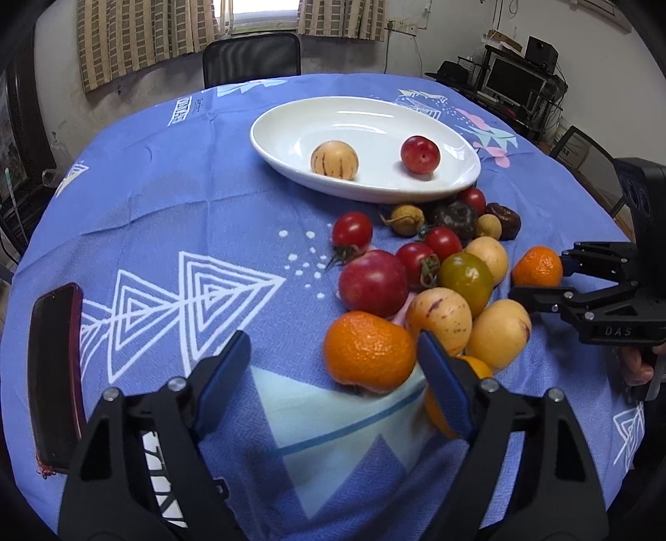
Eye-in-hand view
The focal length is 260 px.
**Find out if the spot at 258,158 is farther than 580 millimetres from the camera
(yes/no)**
No

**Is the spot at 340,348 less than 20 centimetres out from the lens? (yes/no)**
Yes

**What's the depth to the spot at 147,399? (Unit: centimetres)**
I'd say 6.0 centimetres.

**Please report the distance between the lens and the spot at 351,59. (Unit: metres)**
It's roughly 1.103 metres from the lens.

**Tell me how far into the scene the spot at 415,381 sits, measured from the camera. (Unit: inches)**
Approximately 4.9 inches.

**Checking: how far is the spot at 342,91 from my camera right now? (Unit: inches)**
About 17.5 inches from the camera.

